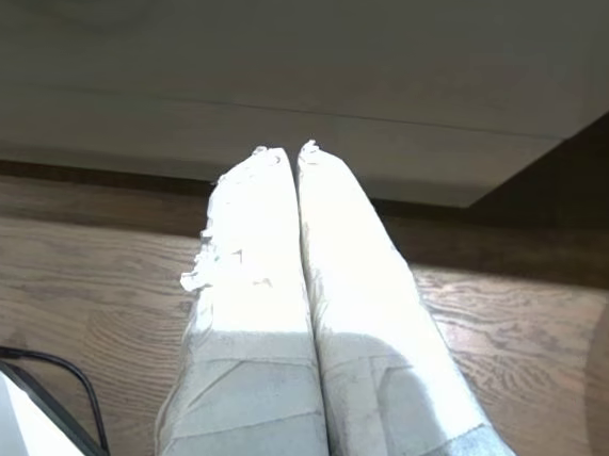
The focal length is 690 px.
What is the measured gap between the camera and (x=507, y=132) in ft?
1.949

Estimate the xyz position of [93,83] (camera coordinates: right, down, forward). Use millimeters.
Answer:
(-173, -118, 546)

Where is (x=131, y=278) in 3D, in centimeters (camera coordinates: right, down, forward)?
(-22.8, 6.7, 88.8)

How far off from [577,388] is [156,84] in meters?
0.676

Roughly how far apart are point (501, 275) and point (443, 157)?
318 mm

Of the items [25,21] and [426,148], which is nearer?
[25,21]

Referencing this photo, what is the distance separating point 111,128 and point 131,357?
1.113 ft

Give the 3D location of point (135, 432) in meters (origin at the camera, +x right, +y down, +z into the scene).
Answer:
(-0.211, 0.254, 0.843)

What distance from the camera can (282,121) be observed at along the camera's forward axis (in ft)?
1.987

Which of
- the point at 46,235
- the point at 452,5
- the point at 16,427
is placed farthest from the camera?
the point at 46,235

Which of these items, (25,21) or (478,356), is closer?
(25,21)

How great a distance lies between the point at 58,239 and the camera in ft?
2.915

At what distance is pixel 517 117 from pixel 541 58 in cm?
10.6

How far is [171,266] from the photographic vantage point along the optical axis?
893 mm

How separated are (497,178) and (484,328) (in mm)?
263

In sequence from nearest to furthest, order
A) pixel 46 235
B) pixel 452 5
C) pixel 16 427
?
pixel 452 5 < pixel 16 427 < pixel 46 235

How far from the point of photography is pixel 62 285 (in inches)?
34.47

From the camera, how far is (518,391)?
90.5cm

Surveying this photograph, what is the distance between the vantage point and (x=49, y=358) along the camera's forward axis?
2.773 feet

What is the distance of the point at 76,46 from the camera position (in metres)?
0.481

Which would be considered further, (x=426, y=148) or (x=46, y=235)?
(x=46, y=235)

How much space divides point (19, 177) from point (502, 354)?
0.676 metres

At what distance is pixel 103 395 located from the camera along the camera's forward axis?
2.791ft
